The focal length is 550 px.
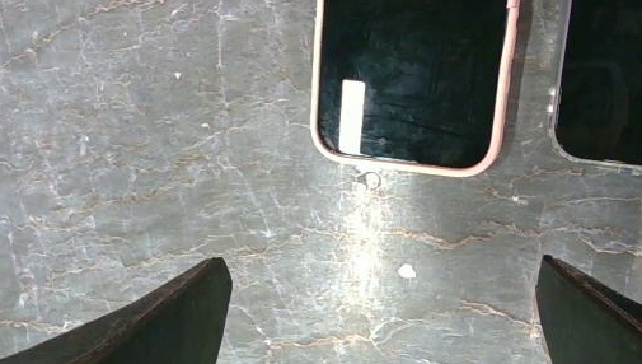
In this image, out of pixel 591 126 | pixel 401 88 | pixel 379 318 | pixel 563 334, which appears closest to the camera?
pixel 563 334

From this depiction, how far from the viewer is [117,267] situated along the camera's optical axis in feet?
0.964

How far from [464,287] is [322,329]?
7.0 centimetres

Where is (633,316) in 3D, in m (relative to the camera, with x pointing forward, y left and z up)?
(0.093, -0.057, -0.024)

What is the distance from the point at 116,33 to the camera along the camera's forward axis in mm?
273

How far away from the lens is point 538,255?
0.204 m

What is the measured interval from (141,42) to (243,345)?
15.0 centimetres

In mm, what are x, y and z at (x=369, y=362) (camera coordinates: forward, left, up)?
(241, -22, -80)

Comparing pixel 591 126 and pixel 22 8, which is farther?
pixel 22 8

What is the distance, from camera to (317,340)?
250 millimetres

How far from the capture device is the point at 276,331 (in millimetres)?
258

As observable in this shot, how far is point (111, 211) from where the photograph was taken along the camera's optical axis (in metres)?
0.290

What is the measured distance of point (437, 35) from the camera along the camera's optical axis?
0.199 meters

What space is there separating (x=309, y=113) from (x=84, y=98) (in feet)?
0.400

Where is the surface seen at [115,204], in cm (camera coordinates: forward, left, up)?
(28.8, 10.2, -1.2)

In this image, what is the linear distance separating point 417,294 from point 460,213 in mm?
40

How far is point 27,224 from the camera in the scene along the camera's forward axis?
316 mm

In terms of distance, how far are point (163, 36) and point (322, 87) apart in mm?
88

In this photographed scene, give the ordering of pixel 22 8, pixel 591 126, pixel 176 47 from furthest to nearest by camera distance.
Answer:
1. pixel 22 8
2. pixel 176 47
3. pixel 591 126

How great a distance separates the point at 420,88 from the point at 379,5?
3.4 cm

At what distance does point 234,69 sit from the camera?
0.249 metres

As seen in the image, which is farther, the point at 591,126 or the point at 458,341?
the point at 458,341

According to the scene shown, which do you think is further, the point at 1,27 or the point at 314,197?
the point at 1,27
